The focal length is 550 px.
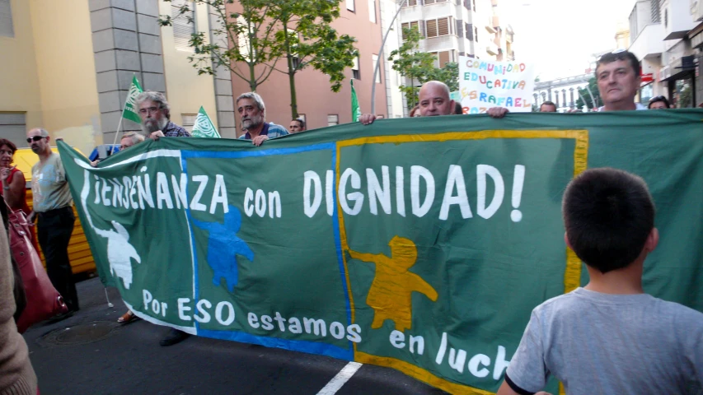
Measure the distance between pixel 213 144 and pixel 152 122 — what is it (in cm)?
120

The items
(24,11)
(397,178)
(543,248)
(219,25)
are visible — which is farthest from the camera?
(219,25)

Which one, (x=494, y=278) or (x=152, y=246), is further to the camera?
(x=152, y=246)

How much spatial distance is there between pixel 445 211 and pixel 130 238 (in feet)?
10.2

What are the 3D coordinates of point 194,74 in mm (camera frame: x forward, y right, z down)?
(14609, -4159, -3273)

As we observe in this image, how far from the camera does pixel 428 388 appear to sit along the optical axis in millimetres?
3498

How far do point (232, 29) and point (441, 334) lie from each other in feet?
41.1

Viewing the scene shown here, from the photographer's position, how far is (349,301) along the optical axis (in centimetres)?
348

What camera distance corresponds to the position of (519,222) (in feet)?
9.09

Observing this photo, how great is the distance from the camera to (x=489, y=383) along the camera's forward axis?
9.33 ft

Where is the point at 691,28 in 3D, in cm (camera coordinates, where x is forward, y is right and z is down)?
(1667, 1032, -513)

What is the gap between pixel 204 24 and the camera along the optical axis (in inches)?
587

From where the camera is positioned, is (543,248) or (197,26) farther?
(197,26)

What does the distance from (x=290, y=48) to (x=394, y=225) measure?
12.1 meters

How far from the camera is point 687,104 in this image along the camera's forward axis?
712 inches

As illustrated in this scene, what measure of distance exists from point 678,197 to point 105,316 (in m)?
5.16

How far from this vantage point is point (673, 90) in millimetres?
20625

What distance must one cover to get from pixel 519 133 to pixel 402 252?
95 cm

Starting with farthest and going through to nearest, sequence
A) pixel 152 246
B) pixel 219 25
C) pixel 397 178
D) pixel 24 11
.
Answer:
pixel 219 25
pixel 24 11
pixel 152 246
pixel 397 178

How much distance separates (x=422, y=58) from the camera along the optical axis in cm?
2947

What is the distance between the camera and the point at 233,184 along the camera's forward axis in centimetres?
407

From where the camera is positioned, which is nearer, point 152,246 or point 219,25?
point 152,246

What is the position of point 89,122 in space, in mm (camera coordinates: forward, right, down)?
(12914, -6154, -1771)
